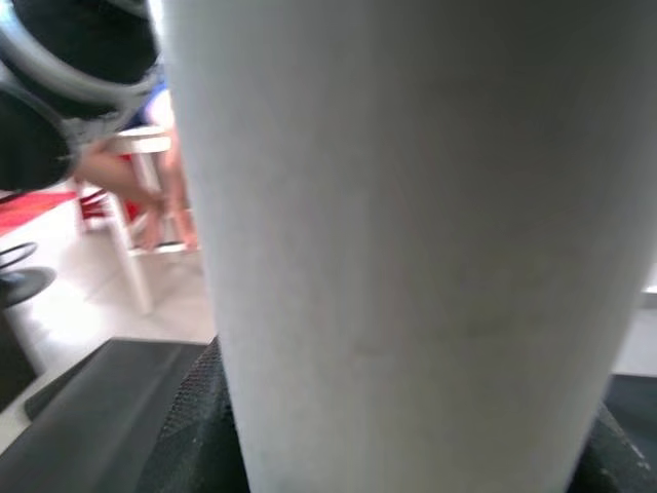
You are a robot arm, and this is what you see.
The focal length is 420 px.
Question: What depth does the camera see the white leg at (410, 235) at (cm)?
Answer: around 4.6 cm

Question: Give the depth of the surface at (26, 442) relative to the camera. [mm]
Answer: around 266 mm

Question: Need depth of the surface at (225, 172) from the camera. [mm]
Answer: around 49 mm

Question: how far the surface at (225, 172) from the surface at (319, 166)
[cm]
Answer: around 1.2 cm

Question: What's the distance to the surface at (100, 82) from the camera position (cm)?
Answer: around 18.7 cm

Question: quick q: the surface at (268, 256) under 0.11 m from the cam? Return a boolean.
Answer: true

